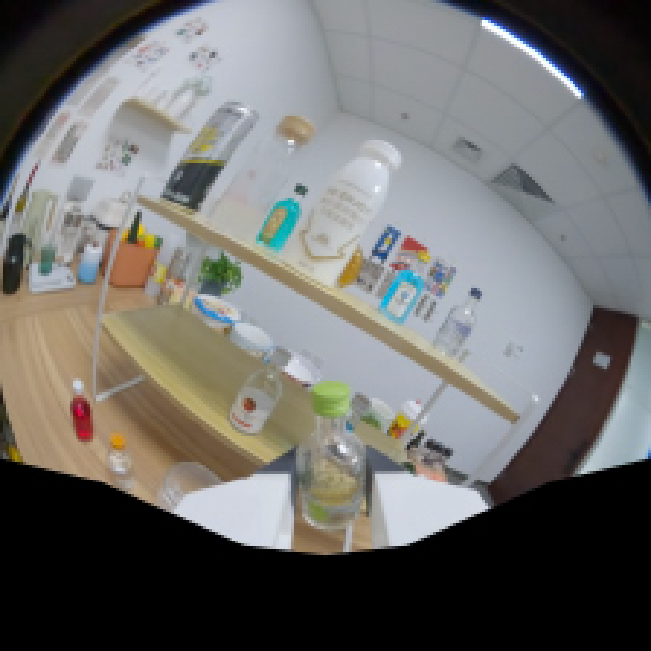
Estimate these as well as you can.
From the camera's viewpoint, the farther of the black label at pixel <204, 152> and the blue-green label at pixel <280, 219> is the blue-green label.
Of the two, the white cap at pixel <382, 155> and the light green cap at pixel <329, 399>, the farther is the white cap.
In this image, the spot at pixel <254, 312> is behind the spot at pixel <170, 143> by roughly 142 cm.
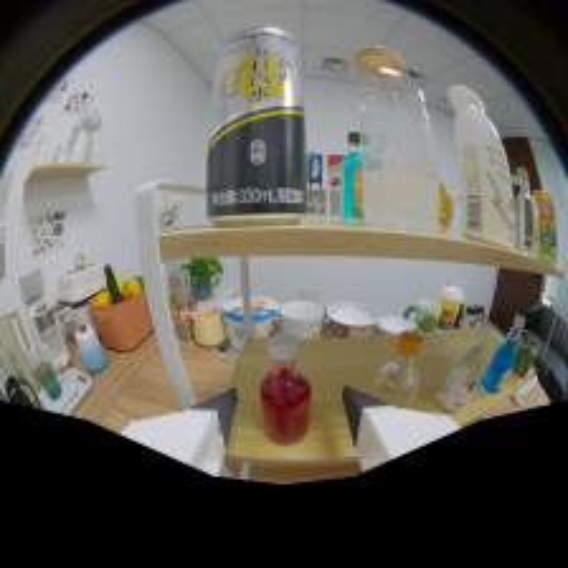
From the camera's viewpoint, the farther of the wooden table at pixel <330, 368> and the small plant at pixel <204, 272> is the small plant.
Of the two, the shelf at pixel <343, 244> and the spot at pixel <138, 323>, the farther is the spot at pixel <138, 323>.
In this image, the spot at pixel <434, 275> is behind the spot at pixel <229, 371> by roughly 147 cm.
